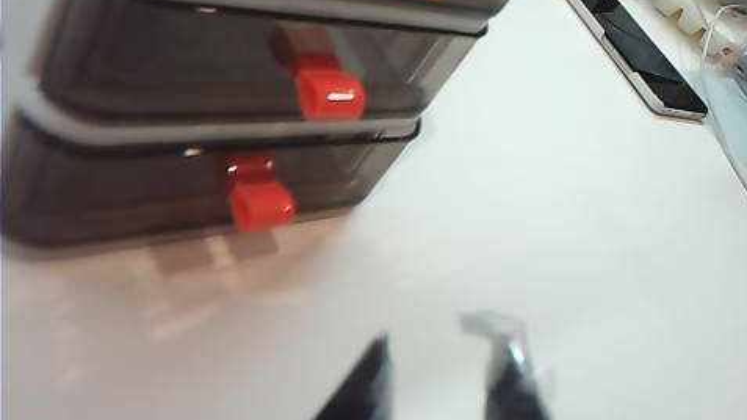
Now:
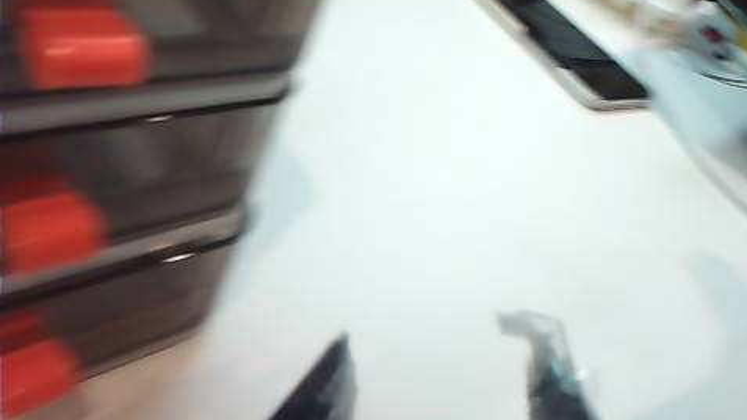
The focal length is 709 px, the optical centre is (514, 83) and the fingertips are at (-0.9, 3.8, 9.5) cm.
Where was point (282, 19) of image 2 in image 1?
out of view
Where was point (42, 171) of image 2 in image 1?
[323, 49]
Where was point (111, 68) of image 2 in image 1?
out of view
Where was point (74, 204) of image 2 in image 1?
[352, 80]
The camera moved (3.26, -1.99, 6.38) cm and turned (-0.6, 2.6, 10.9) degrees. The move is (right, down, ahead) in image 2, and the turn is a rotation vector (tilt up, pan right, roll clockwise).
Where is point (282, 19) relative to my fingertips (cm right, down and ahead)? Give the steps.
In image 1: out of view, so can't triangulate
Depth ≈ 17.9 cm
Right of the camera = (x - centre x) · depth / focal length = (282 - 514) · 17.9 / 709 = -5.9 cm
Down from the camera = (y - centre y) · depth / focal length = (19 - 83) · 17.9 / 709 = -1.6 cm
From the fingertips = (right, down, depth) - fingertips = (-5.9, -1.6, 17.9) - (-0.9, 3.8, 9.5) = (-5.0, -5.4, 8.4) cm
Between the fingers? no
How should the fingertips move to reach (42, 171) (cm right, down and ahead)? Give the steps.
In image 1: (323, 49)
Lens distortion: small
Corrected for the turn = (323, 49) rotated by (0.6, -2.6, -10.9) degrees = (284, 81)
Shift in x = 284 - 42 = 242 px
Pixels from centre = 284 - 514 = -230 px
Depth = (focal length · move right - pixels from centre · move ahead) / shift = (709 · 3.26 - (-230) · 6.38) / 242 = (2311.34 - (-1467.4)) / 242 = 3778.74 / 242 = 15.6 cm
Right of the camera = (x - centre x) · depth / focal length = (42 - 514) · 15.6 / 709 = -10.4 cm
Down from the camera = (y - centre y) · depth / focal length = (171 - 83) · 15.6 / 709 = 1.9 cm
From the fingertips = (right, down, depth) - fingertips = (-10.4, 1.9, 15.6) - (-0.9, 3.8, 9.5) = (-9.5, -1.9, 6.1) cm
Between the fingers? no
